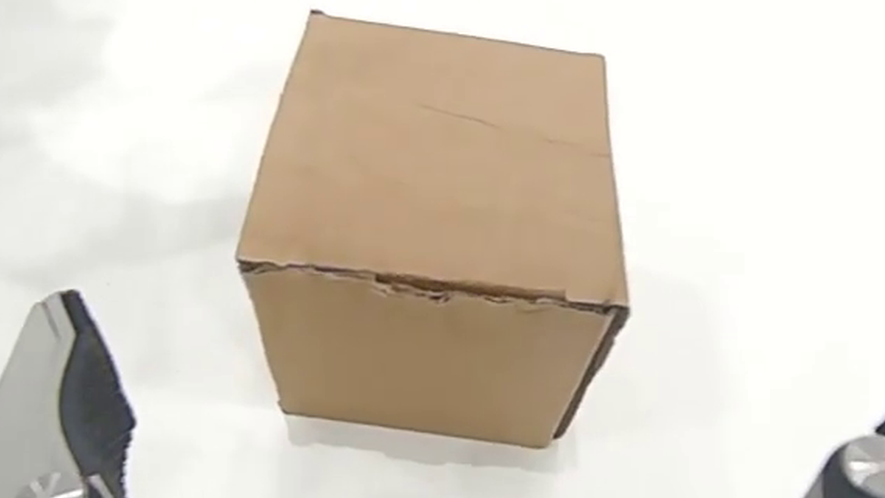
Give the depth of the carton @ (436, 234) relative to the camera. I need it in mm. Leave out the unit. 164
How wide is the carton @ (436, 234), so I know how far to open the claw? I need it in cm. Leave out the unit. 8.3
